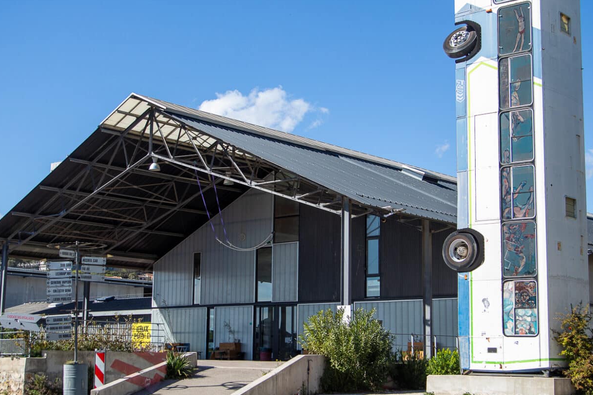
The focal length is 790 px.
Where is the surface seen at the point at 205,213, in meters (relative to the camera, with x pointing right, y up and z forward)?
(-3.85, -0.68, 33.49)

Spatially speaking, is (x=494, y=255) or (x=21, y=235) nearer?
(x=494, y=255)

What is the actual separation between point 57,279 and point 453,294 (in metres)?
11.7

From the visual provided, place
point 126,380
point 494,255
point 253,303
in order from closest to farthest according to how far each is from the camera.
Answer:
point 494,255, point 126,380, point 253,303

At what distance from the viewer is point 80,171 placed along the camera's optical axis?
28.6 meters

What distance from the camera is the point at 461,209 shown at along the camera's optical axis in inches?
671

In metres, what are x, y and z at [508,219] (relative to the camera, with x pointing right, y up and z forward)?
(4.33, -0.45, 16.13)

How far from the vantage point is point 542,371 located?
1540 cm

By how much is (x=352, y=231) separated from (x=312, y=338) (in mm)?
7925

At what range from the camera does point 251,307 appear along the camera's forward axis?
31.3m

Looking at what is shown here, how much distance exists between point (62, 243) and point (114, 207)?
133 inches

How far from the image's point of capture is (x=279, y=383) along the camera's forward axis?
17424 millimetres

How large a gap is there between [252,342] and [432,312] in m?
9.53

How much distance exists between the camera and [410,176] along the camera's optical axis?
31260 mm

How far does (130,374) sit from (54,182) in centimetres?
1009

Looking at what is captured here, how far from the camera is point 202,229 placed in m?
34.1

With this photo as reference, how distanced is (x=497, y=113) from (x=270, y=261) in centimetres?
1578

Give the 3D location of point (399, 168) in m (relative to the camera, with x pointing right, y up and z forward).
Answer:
(4.40, 1.26, 33.58)

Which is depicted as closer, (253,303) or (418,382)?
(418,382)

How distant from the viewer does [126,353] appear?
21533 millimetres

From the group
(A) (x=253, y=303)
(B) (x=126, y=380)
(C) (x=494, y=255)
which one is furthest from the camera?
(A) (x=253, y=303)

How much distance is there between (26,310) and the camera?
40.6 metres

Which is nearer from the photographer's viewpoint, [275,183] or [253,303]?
[275,183]
